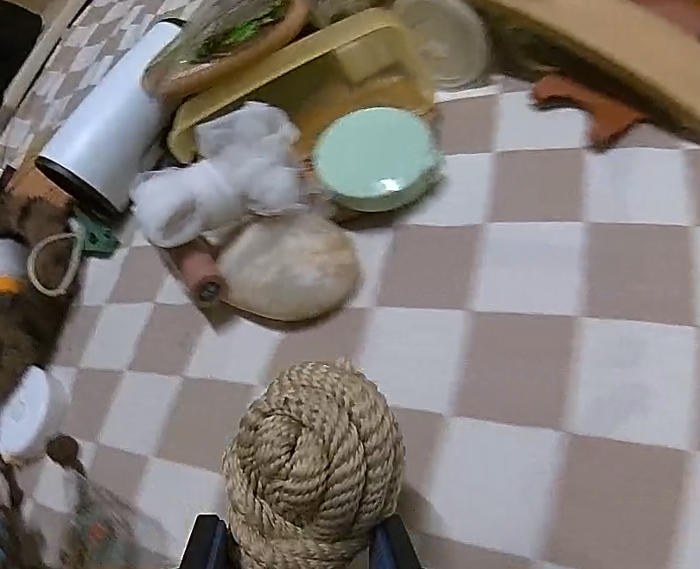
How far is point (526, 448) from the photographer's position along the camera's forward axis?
0.148 meters

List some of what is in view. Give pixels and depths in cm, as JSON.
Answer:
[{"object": "white cylindrical container", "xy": [114, 124], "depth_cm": 27.6}, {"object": "beige-and-white checkered blanket", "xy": [684, 319], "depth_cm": 14.3}, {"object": "mint-green lid", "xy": [378, 159], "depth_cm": 21.5}]

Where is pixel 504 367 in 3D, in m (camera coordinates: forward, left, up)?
(0.166, -0.050, -0.025)

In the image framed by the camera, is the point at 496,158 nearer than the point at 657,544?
No

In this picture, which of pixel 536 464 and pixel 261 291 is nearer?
pixel 536 464

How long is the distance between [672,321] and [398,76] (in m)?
0.169

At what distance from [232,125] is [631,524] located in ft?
0.662

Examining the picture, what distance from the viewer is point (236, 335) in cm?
22.7

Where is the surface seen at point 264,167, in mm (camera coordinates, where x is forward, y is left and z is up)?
(211, 34, 48)

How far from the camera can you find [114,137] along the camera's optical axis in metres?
0.276

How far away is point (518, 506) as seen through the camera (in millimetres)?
140

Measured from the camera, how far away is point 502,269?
18.5cm

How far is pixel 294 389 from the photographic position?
0.108 metres

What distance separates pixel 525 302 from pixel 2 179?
440 millimetres

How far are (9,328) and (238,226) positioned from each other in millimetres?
146

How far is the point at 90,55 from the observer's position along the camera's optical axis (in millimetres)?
471

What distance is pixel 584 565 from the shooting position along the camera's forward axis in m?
0.121

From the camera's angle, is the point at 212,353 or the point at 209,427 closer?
the point at 209,427
